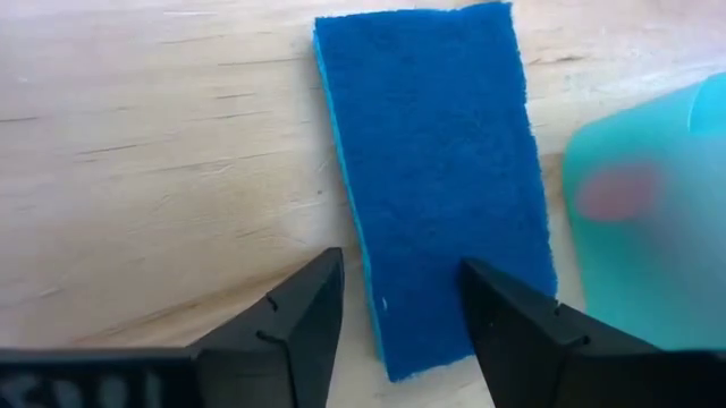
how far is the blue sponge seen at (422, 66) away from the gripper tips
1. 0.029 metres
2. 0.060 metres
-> 2. 0.060 metres
